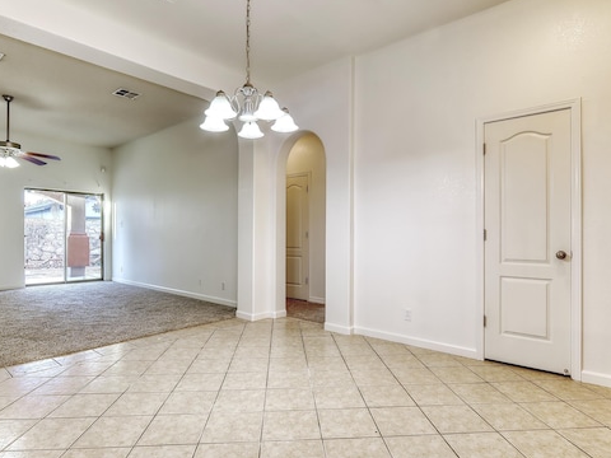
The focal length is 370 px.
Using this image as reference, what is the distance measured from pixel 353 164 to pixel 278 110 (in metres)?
1.92

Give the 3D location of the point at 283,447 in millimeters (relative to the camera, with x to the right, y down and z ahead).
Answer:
(-122, 1202, 2004)

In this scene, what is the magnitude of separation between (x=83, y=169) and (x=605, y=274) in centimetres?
968

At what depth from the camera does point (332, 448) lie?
6.51 feet

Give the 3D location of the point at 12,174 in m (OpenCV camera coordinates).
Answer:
(-5.97, -1.10, 7.57)

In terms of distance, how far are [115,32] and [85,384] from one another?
318 cm

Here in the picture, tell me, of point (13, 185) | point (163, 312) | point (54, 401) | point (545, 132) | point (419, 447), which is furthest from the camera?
point (13, 185)

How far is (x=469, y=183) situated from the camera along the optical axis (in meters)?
3.43

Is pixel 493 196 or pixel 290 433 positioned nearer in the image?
pixel 290 433

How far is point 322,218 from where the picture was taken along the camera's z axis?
6.36 metres

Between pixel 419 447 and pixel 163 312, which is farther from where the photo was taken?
pixel 163 312

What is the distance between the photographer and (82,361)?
11.1ft

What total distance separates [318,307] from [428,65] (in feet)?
12.5

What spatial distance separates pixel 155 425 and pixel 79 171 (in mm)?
8103

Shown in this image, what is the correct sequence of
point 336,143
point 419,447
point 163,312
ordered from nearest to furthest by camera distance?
point 419,447
point 336,143
point 163,312

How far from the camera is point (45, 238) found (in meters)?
8.38

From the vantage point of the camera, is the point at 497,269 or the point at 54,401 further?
the point at 497,269

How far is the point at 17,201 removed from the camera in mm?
7634

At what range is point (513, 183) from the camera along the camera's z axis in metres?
3.20

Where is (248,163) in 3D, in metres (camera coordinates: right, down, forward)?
(-0.77, -0.89, 5.01)

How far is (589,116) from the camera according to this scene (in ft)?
9.34

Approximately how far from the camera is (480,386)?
278 centimetres

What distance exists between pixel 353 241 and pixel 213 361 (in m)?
1.98
